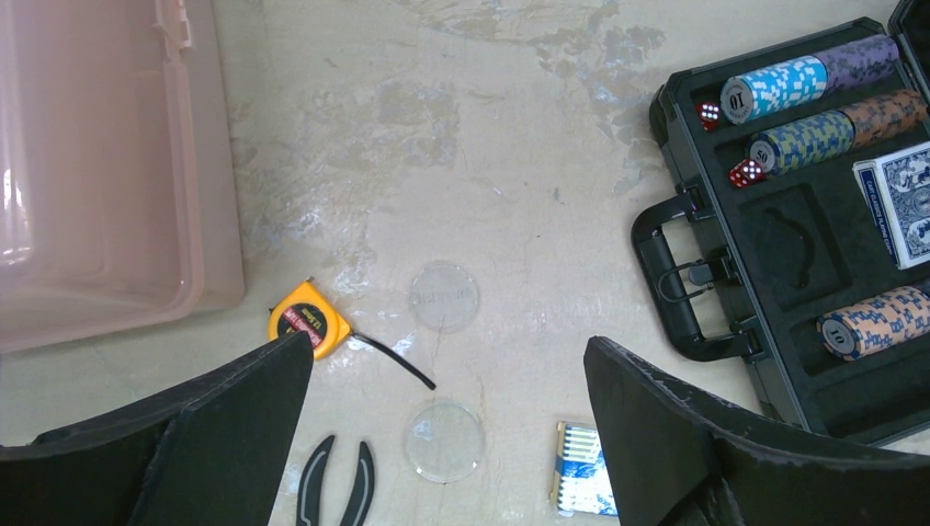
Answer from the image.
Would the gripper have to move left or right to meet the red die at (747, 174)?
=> Right.
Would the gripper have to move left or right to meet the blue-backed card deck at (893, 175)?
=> Right.
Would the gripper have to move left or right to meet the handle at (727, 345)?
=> Right.
